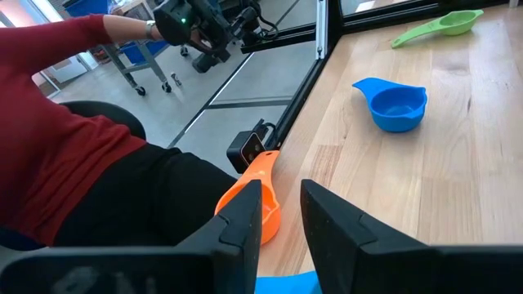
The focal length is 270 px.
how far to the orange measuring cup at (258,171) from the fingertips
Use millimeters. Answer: Estimated at 214 millimeters.
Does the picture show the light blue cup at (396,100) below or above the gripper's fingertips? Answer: In the picture, the light blue cup at (396,100) is above the gripper's fingertips.
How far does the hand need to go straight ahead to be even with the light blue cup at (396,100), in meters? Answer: 0.253 meters along the approach axis.
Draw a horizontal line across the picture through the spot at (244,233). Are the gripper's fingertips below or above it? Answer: In the picture, the gripper's fingertips are above the spot at (244,233).
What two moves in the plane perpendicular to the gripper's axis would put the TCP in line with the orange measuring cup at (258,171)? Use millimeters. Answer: Move 11 millimeters to the left and 87 millimeters down.
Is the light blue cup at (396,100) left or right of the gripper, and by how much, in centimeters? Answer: Probably 17.2 centimeters to the right.
